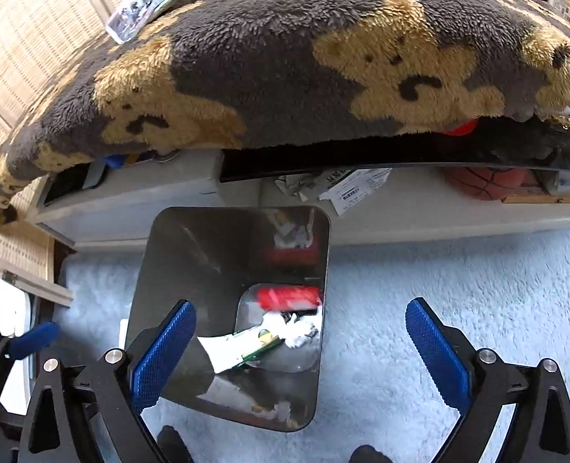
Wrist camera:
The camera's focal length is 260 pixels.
Seen from the camera, which is farther off, the surface at <100, 95> or the surface at <163, 227>? -> the surface at <163, 227>
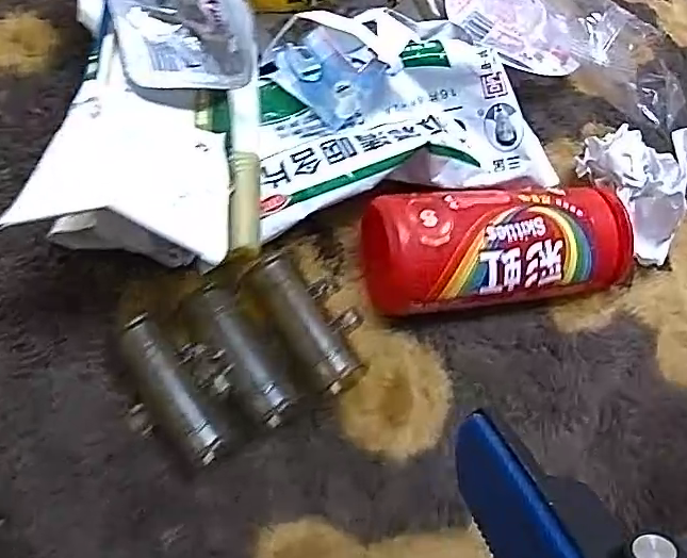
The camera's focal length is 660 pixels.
Seen from the camera, which is farther off, the surface at <285, 118> or the surface at <244, 228>? -> the surface at <285, 118>
